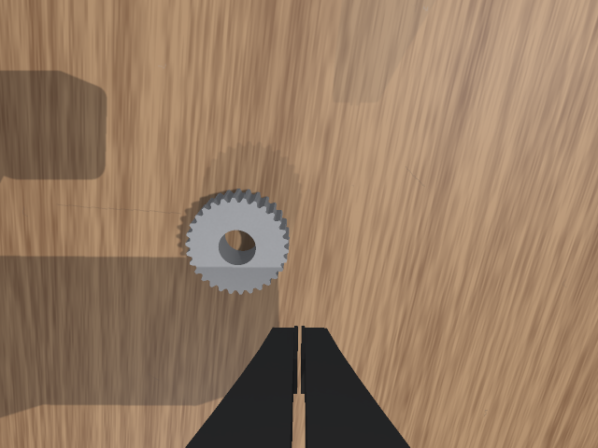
**The gear at (233, 260) to pixel (160, 323), how far in m? Roughly is fine.**
0.05 m

**How far back from the lens is the gear at (233, 260) in m? Roughly is fine.**
0.15 m

**how far pixel (38, 447) from pixel (272, 206)
Measure in m. Roughly is fine.**
0.15 m

**Does pixel (526, 13) sit beyond the 0.2 m mark from the camera?**
no

**What's the z-distance of pixel (210, 315) from the camera in m? Roughly is fine.**
0.17 m

